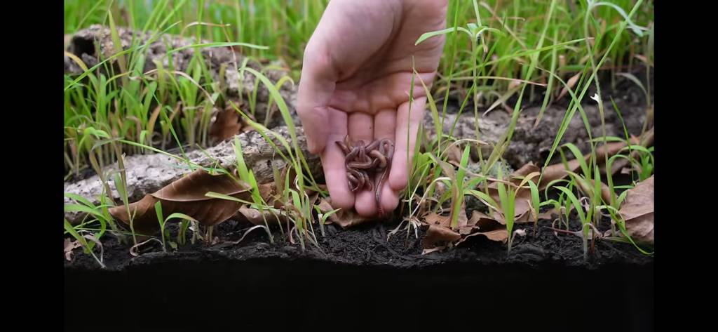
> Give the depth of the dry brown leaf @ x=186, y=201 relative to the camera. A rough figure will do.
~73 cm
